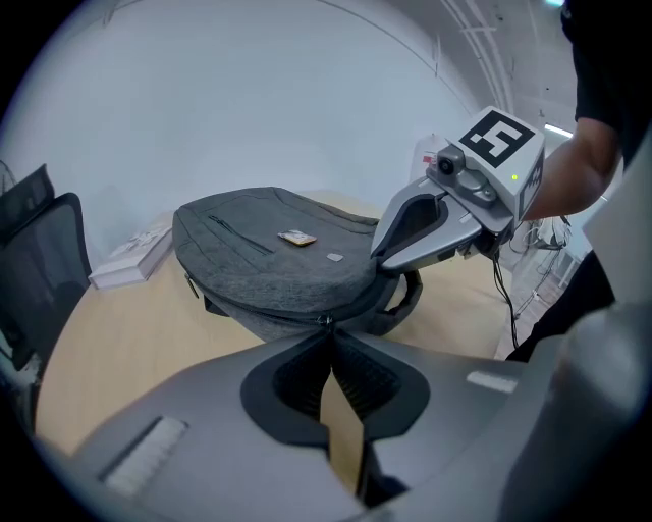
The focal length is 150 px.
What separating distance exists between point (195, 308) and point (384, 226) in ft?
0.866

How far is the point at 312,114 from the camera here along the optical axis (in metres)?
0.643

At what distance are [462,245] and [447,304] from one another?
0.457 feet

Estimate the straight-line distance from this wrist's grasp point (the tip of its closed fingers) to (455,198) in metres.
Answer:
0.162

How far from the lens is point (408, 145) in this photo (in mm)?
1020

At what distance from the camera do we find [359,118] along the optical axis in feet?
2.474

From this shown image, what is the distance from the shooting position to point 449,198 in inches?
4.95

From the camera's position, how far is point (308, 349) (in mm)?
80

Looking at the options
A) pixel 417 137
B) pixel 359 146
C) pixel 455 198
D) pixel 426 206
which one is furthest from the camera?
pixel 417 137

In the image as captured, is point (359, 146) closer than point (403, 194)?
No

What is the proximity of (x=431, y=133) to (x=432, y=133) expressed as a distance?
0.021 meters

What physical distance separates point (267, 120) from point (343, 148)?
0.466 meters

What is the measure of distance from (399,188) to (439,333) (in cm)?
138.0

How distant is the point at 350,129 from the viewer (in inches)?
30.60

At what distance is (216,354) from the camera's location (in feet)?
0.410

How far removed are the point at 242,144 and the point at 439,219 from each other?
857 millimetres

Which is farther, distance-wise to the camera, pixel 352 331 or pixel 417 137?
pixel 417 137

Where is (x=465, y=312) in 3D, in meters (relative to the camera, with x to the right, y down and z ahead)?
(0.211, 0.085, 0.182)

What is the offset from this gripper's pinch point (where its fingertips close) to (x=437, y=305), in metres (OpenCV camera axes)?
(0.159, 0.019, 0.089)

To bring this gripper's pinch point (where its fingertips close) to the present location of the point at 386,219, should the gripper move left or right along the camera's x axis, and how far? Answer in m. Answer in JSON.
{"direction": "right", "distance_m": 0.060}

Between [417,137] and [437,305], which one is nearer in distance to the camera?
[437,305]

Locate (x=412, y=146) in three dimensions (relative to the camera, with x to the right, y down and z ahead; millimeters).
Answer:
(720, -946, 1045)

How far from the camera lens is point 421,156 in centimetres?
104.9

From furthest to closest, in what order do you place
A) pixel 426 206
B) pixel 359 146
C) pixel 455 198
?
pixel 359 146 → pixel 426 206 → pixel 455 198

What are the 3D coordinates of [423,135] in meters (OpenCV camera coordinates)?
(0.859, -1.097, 1.028)

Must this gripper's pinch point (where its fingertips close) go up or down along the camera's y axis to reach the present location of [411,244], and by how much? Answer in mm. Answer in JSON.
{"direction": "up", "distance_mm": 66}

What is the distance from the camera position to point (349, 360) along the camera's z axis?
8.2cm
